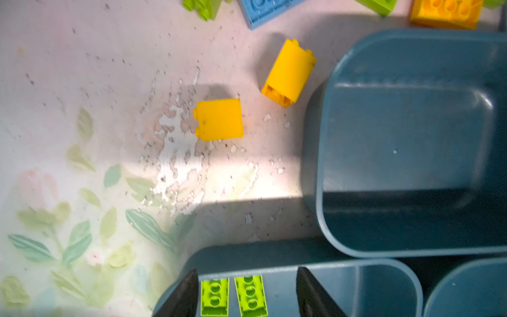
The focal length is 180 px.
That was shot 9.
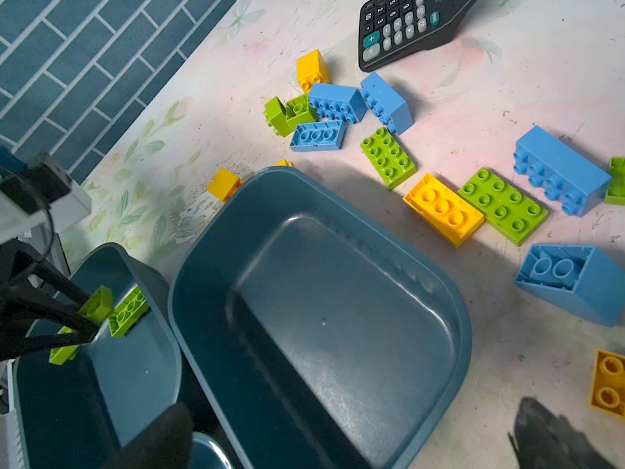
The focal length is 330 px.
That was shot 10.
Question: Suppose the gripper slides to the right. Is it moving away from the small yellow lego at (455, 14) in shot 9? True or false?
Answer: false

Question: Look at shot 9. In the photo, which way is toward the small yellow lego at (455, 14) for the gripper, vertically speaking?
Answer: up

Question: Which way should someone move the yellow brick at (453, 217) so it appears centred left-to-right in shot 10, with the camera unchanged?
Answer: left

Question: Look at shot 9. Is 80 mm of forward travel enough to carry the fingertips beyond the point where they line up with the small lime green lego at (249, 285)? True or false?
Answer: true

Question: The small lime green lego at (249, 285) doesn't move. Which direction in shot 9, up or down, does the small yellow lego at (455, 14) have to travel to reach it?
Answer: down

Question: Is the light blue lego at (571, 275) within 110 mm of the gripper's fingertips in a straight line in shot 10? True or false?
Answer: false

